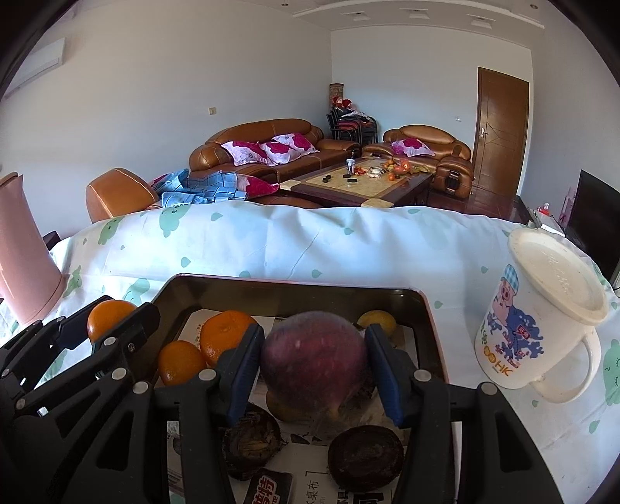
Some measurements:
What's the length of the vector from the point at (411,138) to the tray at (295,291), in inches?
Around 144.1 in.
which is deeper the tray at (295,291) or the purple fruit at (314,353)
The tray.
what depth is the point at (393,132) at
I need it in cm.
Around 311.3 cm.
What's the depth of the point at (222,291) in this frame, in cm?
Around 18.2 cm.
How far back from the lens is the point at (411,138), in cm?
Around 292.6 cm.
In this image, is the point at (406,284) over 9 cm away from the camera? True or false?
True.
